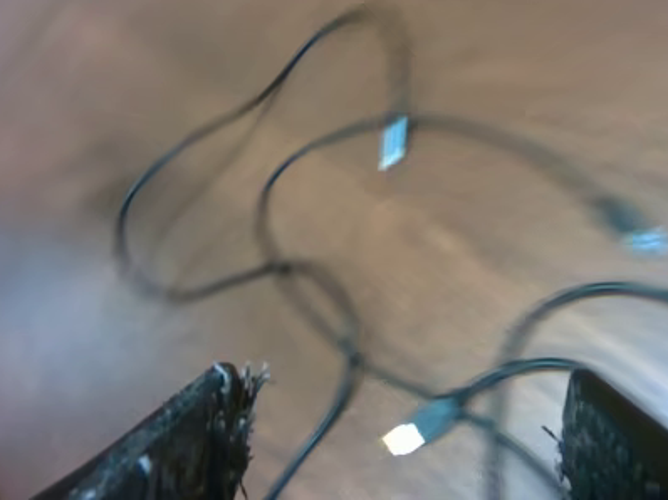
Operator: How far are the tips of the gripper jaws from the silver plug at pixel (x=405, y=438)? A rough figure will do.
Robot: approx. 23 centimetres
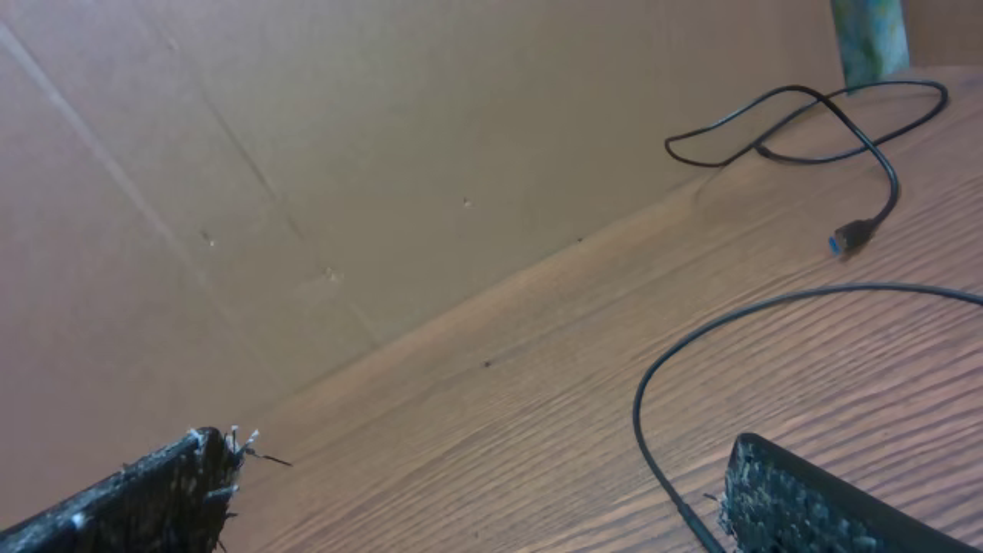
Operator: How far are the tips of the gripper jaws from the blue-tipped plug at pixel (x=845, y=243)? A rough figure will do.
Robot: approx. 39 centimetres
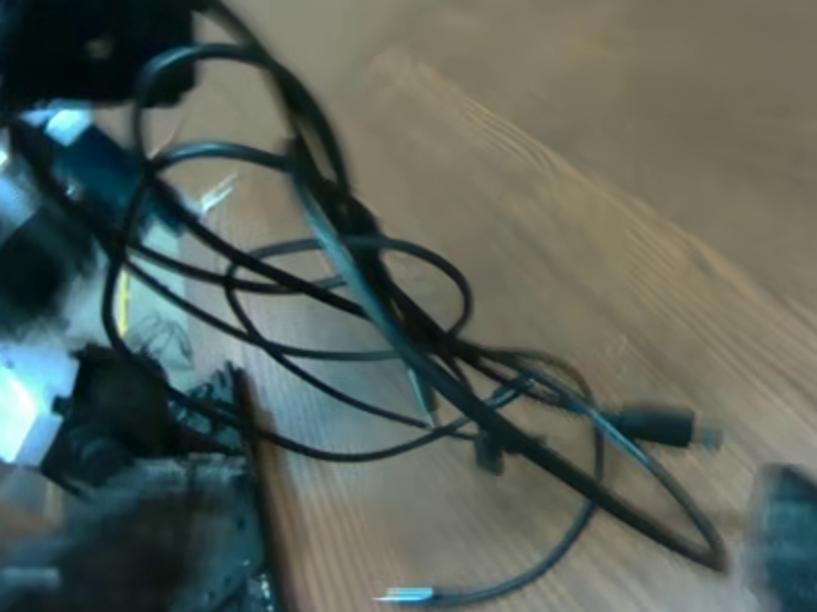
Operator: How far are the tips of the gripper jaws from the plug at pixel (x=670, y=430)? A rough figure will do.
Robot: approx. 31 centimetres
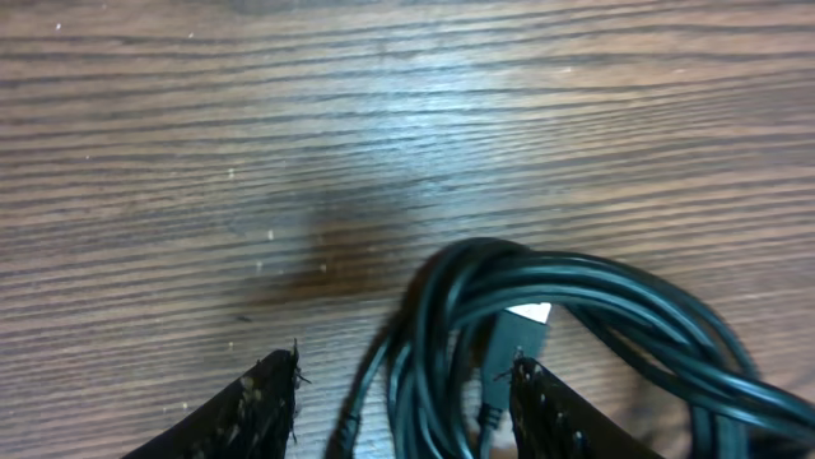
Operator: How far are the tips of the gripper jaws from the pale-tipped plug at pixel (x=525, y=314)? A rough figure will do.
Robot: approx. 5 centimetres
